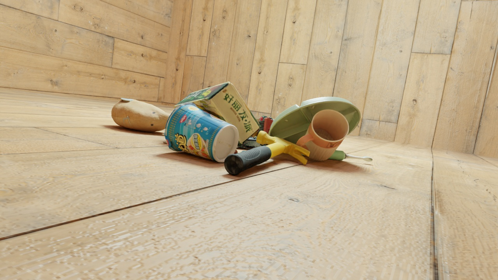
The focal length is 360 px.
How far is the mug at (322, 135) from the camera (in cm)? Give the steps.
Edge pixels: (341, 113), (309, 158)
Physical size across the line of sight ≈ 12.6 cm
Apparent size = √((341 - 309)² + (158 - 113)²) = 55 px
Distance = focal length · physical size / apparent size = 360 · 12.6 / 55 = 82.5 cm
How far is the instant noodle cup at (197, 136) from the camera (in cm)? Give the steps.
Edge pixels: (166, 122), (238, 142)
Physical size across the line of sight ≈ 13.6 cm
Apparent size = √((238 - 166)² + (142 - 122)²) = 75 px
Distance = focal length · physical size / apparent size = 360 · 13.6 / 75 = 65.3 cm
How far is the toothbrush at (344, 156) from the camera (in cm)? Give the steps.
Edge pixels: (329, 157), (372, 159)
Physical size across the line of sight ≈ 11.2 cm
Apparent size = √((372 - 329)² + (159 - 157)²) = 43 px
Distance = focal length · physical size / apparent size = 360 · 11.2 / 43 = 93.8 cm
